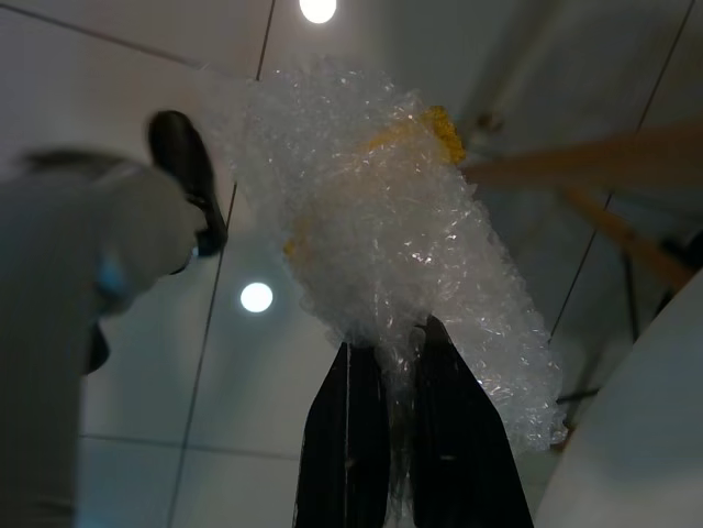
[request] Need depth of the spot at (231, 240) from the camera.
[reply] 69.7cm
[request] What's the camera's distance to the spot at (481, 237)?
[reply] 11.7cm
[request] what depth is the spot at (236, 207) at
[reply] 69.3cm
[request] How far away does the spot at (357, 224) sit from the point where this was shot?
[reply] 9.6cm
